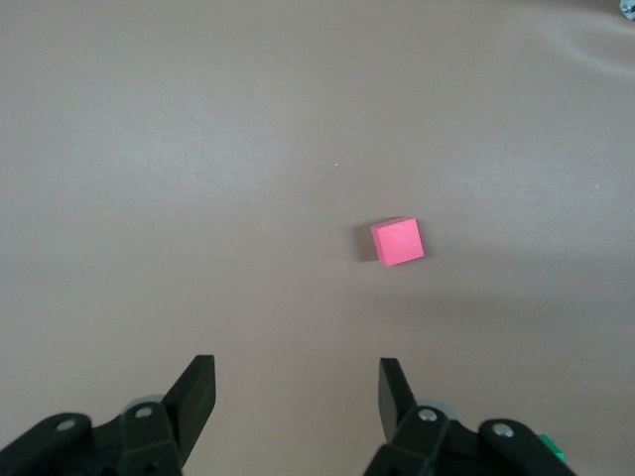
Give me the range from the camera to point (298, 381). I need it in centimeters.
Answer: 65.9 centimeters
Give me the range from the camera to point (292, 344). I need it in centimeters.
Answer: 65.2 centimeters
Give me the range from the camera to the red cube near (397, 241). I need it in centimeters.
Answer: 57.5 centimeters
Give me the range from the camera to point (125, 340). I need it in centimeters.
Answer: 64.5 centimeters
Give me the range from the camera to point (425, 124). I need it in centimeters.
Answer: 61.4 centimeters
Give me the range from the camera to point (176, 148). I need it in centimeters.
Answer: 61.0 centimeters
